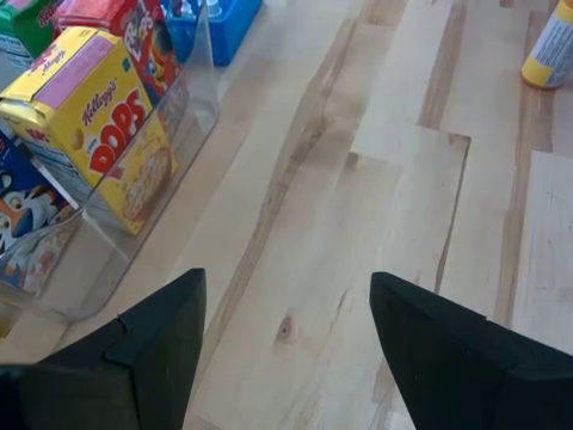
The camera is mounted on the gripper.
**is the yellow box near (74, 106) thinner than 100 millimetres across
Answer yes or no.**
yes

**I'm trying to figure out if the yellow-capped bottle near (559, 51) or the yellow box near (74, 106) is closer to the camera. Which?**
the yellow box

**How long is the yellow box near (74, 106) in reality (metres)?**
0.122 metres

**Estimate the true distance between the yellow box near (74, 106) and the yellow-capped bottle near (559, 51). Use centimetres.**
35.3 centimetres

